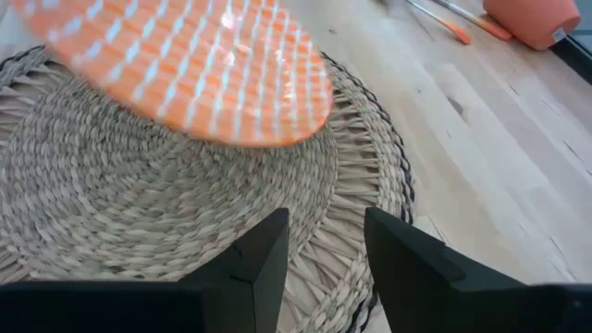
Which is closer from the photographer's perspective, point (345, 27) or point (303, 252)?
point (303, 252)

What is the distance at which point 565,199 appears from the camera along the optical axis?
279mm

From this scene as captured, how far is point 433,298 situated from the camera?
0.203ft

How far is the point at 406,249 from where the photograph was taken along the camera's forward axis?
0.073 meters

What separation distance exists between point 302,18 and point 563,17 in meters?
0.339

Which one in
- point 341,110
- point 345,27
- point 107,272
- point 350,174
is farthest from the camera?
point 345,27

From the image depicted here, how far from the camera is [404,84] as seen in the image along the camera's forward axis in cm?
33.5

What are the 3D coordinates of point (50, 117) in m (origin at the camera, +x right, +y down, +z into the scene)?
(-0.201, -0.041, 0.239)

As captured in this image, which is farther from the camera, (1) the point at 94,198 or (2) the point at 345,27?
(2) the point at 345,27

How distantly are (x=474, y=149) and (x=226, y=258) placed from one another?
303mm

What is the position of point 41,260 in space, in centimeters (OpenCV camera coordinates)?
(-15.8, 5.6, 18.1)

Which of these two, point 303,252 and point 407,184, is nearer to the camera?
point 303,252

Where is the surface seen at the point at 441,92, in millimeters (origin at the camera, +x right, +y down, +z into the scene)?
(163, -87, 337)

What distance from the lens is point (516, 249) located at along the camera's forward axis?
9.50 inches

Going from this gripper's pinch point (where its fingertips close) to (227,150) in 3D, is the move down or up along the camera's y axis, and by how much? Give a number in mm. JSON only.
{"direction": "up", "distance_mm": 33}

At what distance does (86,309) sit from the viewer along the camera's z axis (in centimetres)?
3.4

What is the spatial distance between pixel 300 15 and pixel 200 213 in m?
0.293

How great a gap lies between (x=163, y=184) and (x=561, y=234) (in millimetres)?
334

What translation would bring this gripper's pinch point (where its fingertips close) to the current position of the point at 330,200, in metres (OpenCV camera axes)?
(0.015, 0.006, 0.125)

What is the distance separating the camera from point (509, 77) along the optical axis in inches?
14.76

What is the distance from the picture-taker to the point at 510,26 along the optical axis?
0.416 metres

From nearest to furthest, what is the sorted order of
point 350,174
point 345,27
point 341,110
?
point 350,174
point 341,110
point 345,27

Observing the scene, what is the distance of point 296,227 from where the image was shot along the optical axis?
8.51 inches

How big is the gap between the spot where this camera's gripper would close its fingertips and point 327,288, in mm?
107

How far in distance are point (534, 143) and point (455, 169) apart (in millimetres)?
114

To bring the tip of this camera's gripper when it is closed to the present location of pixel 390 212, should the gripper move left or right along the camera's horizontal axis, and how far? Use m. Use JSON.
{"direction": "right", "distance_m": 0.063}

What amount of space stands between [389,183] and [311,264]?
0.323ft
